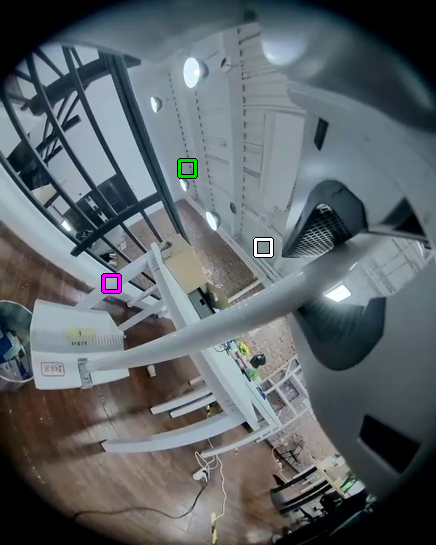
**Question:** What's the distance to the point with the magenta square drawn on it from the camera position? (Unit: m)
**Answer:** The distance between the camera and the point with the magenta square drawn on it comes out to 0.56 m.

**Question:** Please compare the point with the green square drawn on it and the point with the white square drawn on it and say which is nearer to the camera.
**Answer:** Between the point with the green square drawn on it and the point with the white square drawn on it, the one closer to the camera is the point with the white square drawn on it.

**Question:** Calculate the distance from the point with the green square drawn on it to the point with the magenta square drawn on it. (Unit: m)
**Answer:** The distance from the point with the green square drawn on it to the point with the magenta square drawn on it is 6.32 m.

